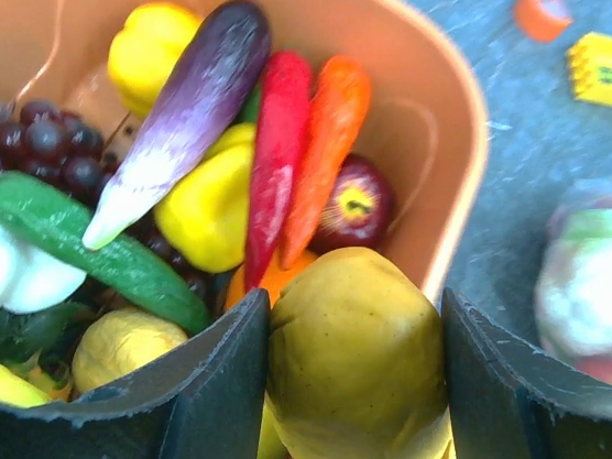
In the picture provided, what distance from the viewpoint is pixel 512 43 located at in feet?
1.648

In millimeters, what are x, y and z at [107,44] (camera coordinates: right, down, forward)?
(-141, -132, 361)

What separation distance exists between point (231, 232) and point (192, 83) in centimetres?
8.7

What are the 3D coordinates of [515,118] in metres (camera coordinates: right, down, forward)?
(0.218, -0.116, 0.474)

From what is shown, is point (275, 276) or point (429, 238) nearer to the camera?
point (429, 238)

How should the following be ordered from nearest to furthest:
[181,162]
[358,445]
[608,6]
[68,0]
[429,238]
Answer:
[358,445] → [429,238] → [181,162] → [68,0] → [608,6]

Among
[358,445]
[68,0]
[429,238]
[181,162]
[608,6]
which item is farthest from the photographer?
[608,6]

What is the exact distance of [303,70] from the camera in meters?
0.296

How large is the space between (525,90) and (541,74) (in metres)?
0.034

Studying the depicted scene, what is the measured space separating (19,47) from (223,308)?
0.646 feet

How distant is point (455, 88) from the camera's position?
267 mm

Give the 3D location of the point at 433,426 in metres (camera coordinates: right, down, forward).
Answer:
(0.034, 0.053, 0.124)

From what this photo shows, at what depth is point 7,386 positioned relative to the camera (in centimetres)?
16.8

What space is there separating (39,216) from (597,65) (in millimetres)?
548

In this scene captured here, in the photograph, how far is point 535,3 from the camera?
1.596 ft

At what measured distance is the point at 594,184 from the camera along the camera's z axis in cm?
47.0

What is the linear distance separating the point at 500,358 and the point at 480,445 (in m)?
0.020

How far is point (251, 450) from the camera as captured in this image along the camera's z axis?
0.373 feet

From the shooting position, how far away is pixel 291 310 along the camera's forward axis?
0.131m

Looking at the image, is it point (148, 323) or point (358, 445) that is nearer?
point (358, 445)

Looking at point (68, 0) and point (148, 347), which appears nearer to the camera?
point (148, 347)

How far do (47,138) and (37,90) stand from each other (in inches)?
3.30

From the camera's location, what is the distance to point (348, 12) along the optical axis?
0.280 m
